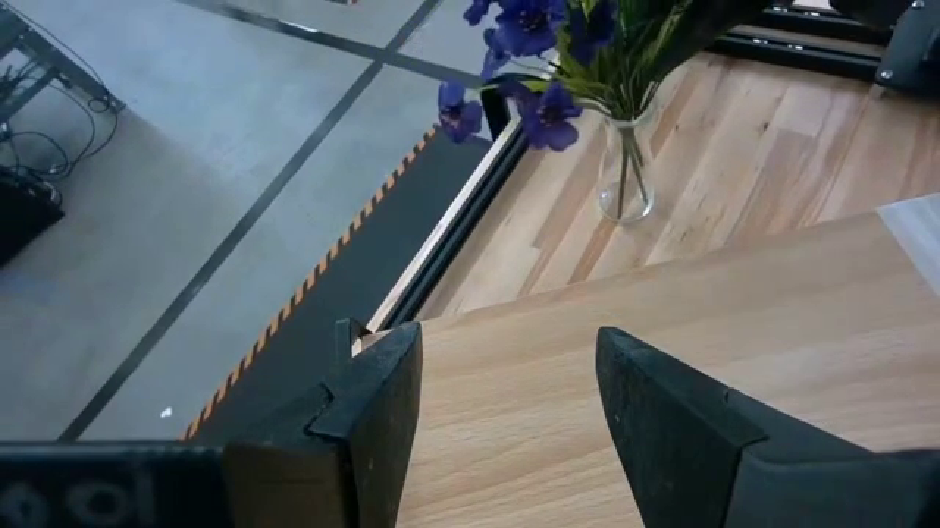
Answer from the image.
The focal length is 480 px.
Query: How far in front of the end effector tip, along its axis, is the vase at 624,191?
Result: 38.6cm
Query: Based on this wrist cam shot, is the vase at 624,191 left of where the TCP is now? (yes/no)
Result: no
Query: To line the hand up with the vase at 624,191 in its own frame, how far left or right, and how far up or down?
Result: 14.3cm right, then 3.6cm down
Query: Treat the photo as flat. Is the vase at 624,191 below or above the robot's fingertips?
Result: above
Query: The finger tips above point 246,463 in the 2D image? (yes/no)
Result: yes
